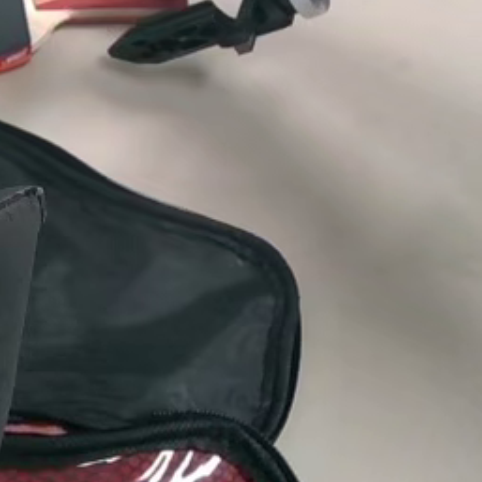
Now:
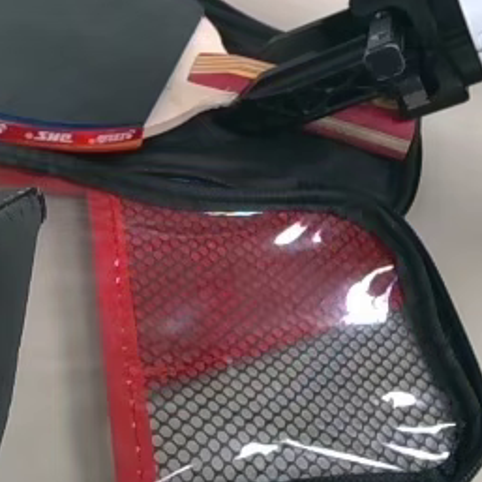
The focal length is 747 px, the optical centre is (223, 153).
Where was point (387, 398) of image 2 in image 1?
out of view
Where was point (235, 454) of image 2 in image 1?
out of view
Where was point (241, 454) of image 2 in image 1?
out of view
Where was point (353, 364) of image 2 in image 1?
out of view
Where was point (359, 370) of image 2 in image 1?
out of view
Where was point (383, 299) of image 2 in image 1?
out of view
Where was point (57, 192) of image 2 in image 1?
out of view
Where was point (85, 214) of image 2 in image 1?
out of view
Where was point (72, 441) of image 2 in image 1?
out of view
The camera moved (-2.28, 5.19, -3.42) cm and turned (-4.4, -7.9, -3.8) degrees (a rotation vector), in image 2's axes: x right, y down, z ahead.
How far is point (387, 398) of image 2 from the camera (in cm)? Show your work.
In image 1: out of view, so can't triangulate
Depth ≈ 23.2 cm
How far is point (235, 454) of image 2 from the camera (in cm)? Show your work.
In image 1: out of view, so can't triangulate
Depth ≈ 21.4 cm
